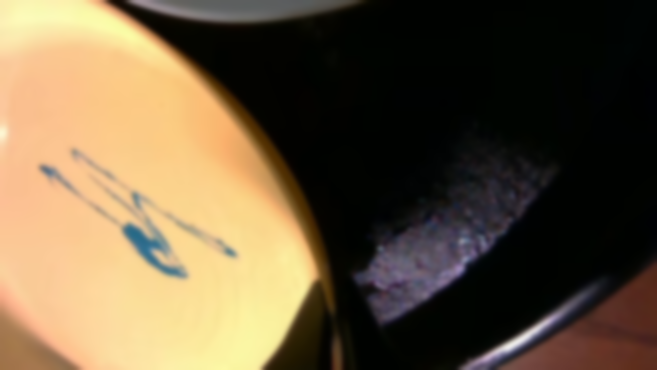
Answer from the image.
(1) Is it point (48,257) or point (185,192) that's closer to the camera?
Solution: Point (185,192).
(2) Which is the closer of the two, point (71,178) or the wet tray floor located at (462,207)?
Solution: The wet tray floor located at (462,207).
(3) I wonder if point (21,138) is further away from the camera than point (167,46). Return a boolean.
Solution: True
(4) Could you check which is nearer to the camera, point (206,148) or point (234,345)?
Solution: Point (206,148).
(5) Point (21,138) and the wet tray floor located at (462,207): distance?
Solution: 146 mm.
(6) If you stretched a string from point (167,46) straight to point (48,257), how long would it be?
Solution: 106 mm.
